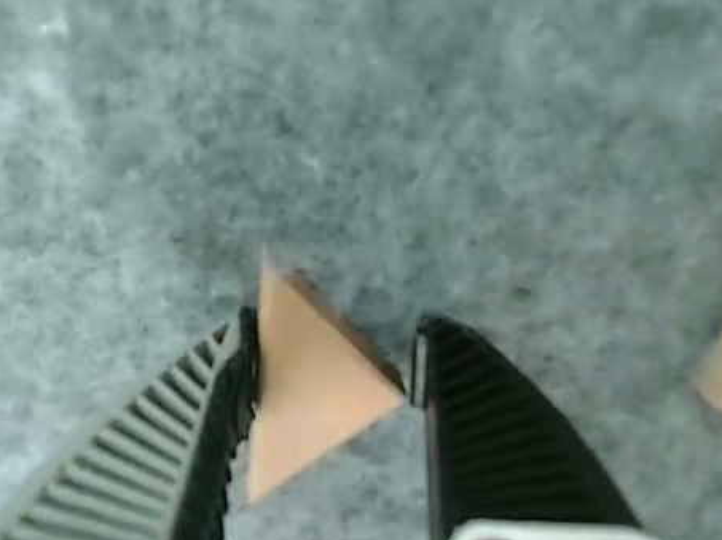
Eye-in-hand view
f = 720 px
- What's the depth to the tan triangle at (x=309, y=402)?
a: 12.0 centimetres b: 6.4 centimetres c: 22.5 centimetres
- a
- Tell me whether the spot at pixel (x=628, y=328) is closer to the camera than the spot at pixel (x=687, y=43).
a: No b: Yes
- a
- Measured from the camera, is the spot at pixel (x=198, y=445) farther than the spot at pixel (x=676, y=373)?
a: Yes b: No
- b
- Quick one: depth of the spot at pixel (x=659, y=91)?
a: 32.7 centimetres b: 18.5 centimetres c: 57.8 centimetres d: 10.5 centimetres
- d
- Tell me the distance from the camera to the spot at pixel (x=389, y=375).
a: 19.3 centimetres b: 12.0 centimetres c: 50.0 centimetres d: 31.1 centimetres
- b
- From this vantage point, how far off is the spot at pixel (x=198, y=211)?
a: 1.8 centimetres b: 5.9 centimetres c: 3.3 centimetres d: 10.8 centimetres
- d
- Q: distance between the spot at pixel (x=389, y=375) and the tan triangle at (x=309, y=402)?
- 1.4 centimetres
